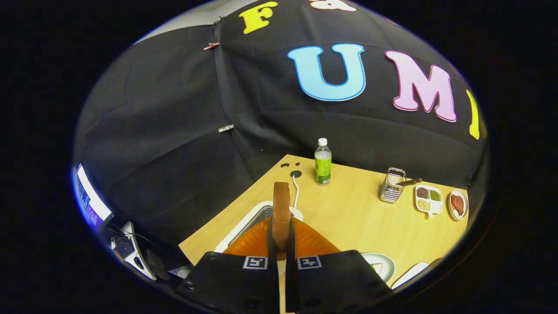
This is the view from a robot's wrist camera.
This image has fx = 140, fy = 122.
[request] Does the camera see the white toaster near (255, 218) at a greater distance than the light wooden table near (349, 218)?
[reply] nope
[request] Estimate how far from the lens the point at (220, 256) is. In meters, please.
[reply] It's about 0.063 m away.
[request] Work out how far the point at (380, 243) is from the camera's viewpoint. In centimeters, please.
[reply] Its depth is about 27.9 cm.
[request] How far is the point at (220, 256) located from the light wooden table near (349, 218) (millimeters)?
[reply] Best guess: 446 mm.
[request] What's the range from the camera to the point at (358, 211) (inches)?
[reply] Roughly 16.3 in.
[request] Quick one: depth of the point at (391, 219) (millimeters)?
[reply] Around 338 mm.
